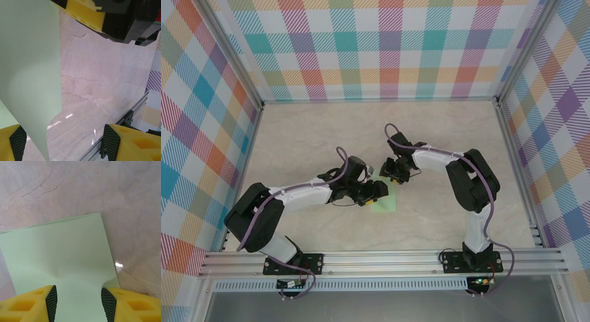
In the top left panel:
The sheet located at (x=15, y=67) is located 7.0 cm from the end effector's fingertips.
